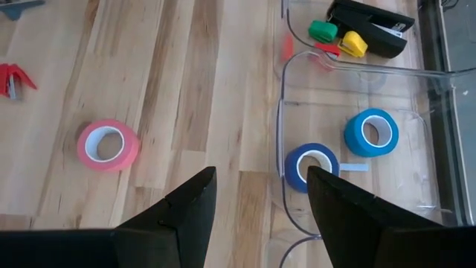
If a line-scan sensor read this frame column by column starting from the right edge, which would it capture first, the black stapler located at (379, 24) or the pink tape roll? the black stapler
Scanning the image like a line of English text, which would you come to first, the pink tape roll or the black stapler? the pink tape roll
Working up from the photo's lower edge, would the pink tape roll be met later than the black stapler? no
